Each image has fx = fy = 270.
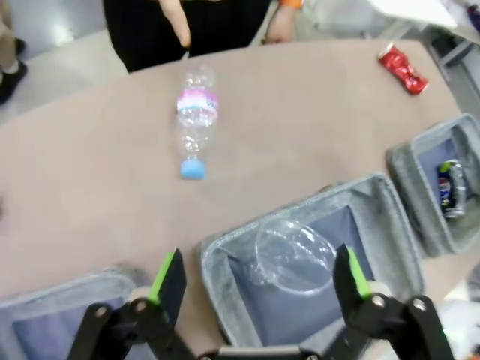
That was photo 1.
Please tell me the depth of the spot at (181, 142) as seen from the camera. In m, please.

0.37

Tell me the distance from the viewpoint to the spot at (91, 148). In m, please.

0.35

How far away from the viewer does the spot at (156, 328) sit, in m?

0.09

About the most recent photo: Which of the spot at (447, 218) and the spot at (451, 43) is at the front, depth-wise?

spot at (447, 218)

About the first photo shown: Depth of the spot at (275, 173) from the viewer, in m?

0.40

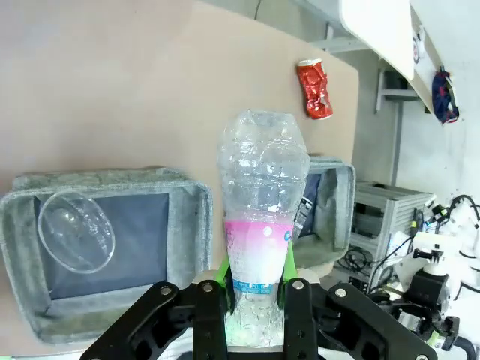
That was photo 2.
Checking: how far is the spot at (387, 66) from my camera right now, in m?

2.61

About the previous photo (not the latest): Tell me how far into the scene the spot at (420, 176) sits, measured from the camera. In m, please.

0.38

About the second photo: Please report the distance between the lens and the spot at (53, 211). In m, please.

0.31

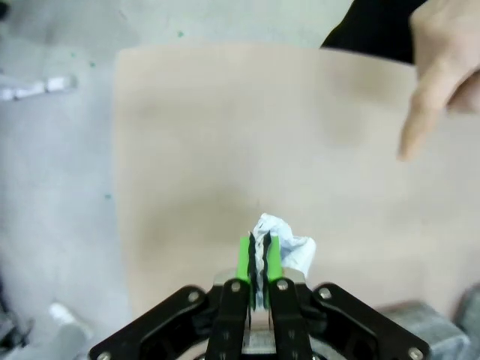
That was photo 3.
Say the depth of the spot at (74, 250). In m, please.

1.10

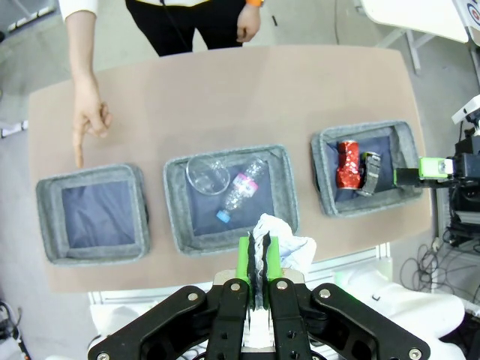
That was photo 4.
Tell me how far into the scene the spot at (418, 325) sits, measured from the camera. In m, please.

0.48

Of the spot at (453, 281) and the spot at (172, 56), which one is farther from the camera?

spot at (453, 281)

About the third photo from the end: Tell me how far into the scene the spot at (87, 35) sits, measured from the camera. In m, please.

0.29

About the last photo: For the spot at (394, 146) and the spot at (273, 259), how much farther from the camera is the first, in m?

0.56

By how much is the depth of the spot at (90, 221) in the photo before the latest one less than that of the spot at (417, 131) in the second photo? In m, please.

1.72

